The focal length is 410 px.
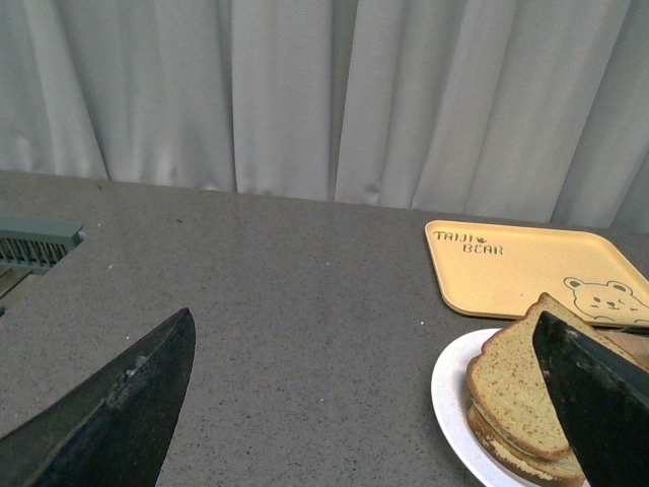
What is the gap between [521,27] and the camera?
567 millimetres

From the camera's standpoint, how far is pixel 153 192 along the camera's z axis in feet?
2.479

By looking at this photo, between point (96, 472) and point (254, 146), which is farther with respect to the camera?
point (254, 146)

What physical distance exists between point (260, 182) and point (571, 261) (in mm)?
540

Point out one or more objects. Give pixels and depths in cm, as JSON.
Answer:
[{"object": "plate", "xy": [450, 401], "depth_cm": 37.3}]

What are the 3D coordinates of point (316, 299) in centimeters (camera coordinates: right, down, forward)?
(-0.9, 6.5, 52.3)

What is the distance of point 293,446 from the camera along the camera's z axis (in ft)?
1.155

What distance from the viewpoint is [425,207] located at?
0.734 metres

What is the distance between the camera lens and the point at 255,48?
61.6 cm

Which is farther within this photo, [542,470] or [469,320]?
[469,320]

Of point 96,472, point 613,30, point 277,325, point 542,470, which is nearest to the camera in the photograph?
point 96,472

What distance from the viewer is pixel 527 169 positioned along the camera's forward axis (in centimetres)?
67.8

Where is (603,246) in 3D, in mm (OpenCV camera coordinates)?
(464, -6, 665)

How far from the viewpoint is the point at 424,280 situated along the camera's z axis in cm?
57.3

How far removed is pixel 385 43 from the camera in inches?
23.01

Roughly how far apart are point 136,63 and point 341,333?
554 millimetres

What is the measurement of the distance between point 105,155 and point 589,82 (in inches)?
32.85

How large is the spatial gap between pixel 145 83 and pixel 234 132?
6.61 inches
